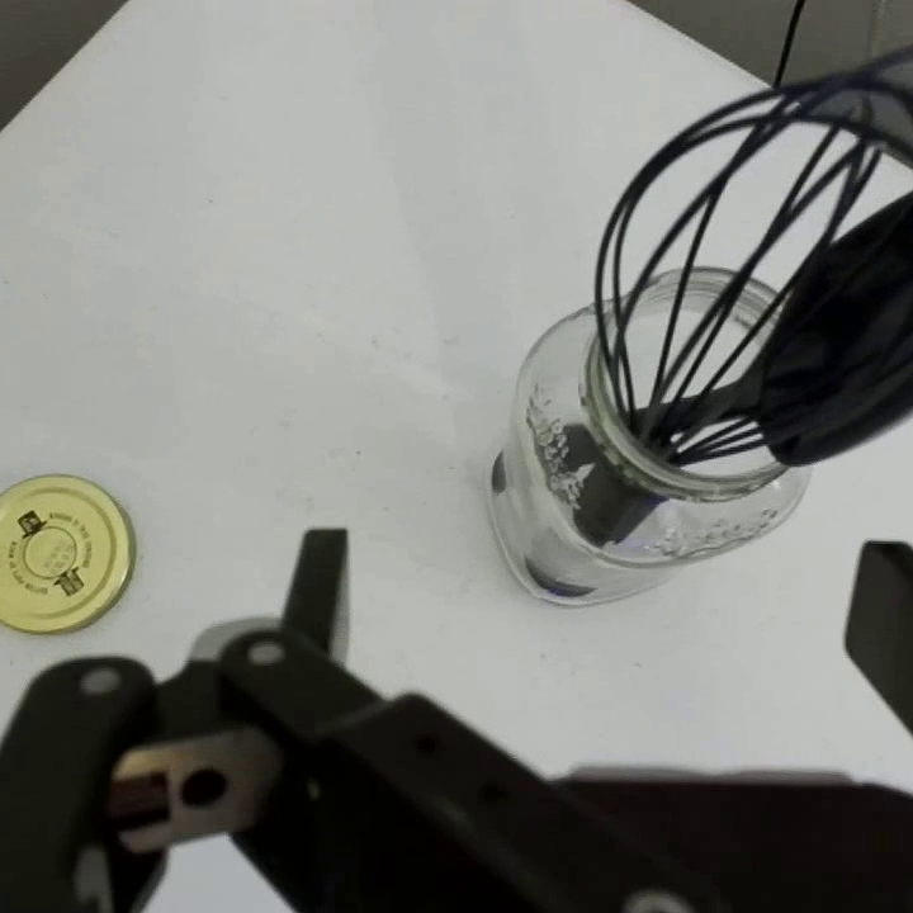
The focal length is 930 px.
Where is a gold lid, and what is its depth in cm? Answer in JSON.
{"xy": [52, 554], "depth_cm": 37.5}
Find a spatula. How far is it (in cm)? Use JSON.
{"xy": [873, 330], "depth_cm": 21.5}
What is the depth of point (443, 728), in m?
0.093
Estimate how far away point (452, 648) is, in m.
0.385
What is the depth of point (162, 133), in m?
0.444
